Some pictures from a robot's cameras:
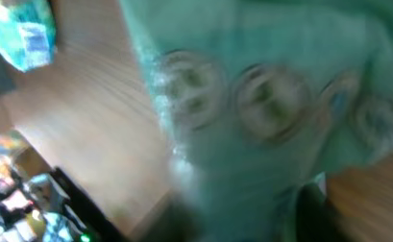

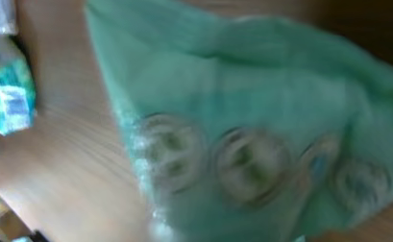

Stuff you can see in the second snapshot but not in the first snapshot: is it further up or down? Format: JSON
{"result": "up"}
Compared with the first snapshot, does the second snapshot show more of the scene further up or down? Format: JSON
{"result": "up"}
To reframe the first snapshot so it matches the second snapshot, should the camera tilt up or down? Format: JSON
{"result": "up"}
